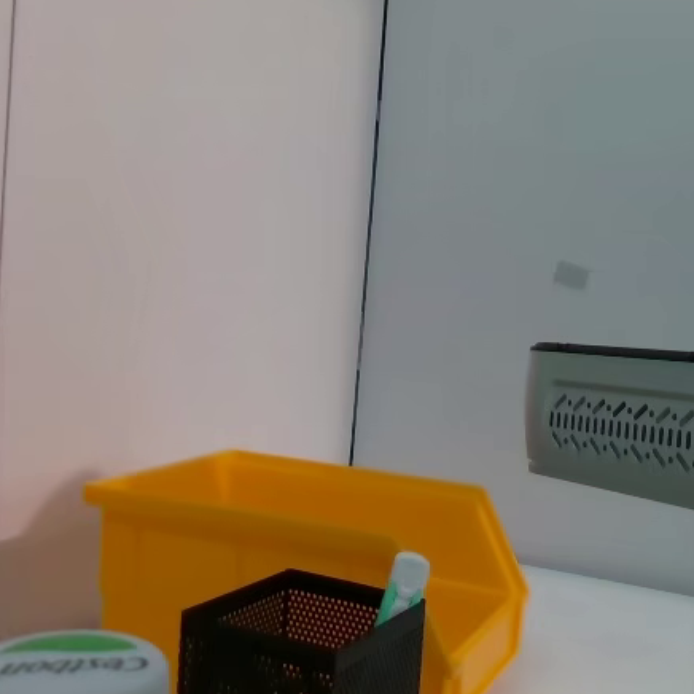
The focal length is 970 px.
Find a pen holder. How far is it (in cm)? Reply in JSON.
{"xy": [287, 651], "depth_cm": 35.6}
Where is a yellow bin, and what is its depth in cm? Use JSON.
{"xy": [201, 527], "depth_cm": 50.3}
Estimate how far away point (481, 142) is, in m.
0.876
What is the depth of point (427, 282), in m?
0.898
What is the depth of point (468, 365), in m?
0.889
